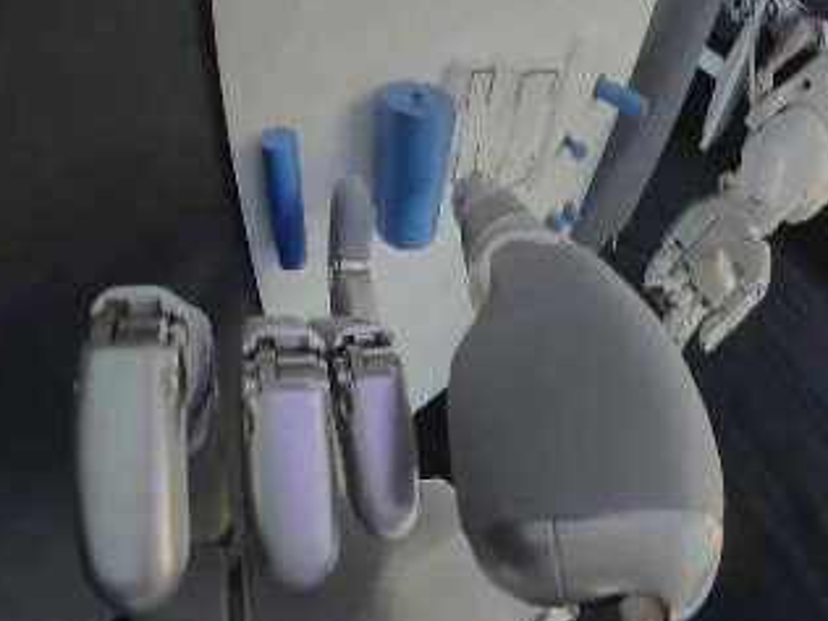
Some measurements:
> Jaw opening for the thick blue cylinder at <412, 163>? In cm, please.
3.4
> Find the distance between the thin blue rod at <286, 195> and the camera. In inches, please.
4.8
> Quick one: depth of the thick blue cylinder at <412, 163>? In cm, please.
14.1
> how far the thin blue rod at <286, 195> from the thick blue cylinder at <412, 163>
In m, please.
0.052
